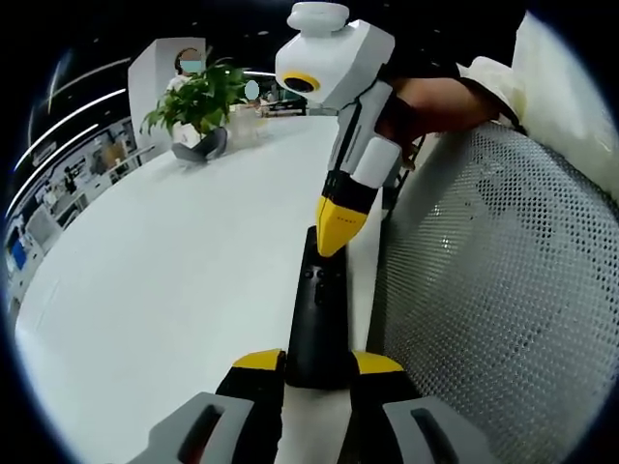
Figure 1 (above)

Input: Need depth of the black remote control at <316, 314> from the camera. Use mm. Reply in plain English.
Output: The camera sees the black remote control at <316, 314> at a depth of 123mm.
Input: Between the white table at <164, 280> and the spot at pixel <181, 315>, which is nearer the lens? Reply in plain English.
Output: Of the spot at pixel <181, 315> and the white table at <164, 280>, the one in front from the camera's view is the spot at pixel <181, 315>.
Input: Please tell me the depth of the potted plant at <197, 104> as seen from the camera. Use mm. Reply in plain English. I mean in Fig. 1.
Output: By my estimate, the potted plant at <197, 104> is 398mm from the camera.
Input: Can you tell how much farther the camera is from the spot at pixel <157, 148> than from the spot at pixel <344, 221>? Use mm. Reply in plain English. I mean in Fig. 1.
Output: The depth gap between the spot at pixel <344, 221> and the farther spot at pixel <157, 148> is 1699mm.
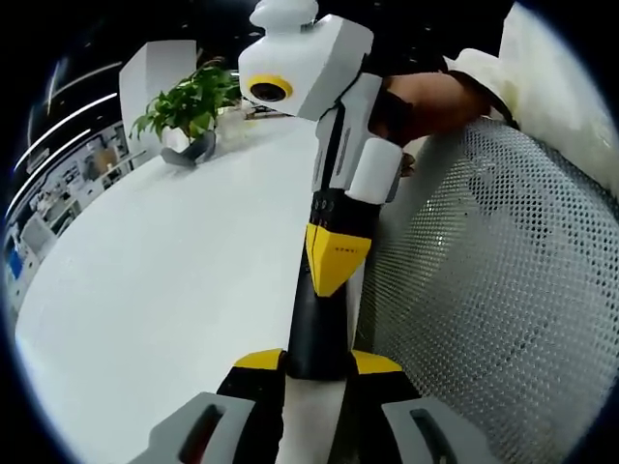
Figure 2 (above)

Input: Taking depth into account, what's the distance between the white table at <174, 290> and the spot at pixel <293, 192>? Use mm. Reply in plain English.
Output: The actual distance between the white table at <174, 290> and the spot at pixel <293, 192> is close to 210mm.
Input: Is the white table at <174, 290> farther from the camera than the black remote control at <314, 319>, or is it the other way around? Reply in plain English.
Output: Of the white table at <174, 290> and the black remote control at <314, 319>, the one with the larger depth is the white table.
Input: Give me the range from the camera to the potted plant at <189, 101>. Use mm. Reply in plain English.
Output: The distance between the lens and the potted plant at <189, 101> is 371mm.
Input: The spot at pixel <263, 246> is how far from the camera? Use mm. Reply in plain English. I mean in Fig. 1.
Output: The spot at pixel <263, 246> appears at a camera distance of 208mm.
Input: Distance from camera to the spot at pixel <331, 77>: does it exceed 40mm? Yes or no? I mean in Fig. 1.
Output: yes
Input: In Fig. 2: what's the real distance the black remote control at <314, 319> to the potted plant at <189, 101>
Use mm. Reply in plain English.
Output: In the real scene, the black remote control at <314, 319> and the potted plant at <189, 101> are separated by 633mm, point to point.
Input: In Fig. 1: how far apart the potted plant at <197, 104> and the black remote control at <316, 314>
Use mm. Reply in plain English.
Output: Measured point to point, the potted plant at <197, 104> and the black remote control at <316, 314> are 635mm apart.
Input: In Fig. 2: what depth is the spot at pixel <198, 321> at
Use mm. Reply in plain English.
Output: In camera coordinates, the spot at pixel <198, 321> has a depth of 140mm.
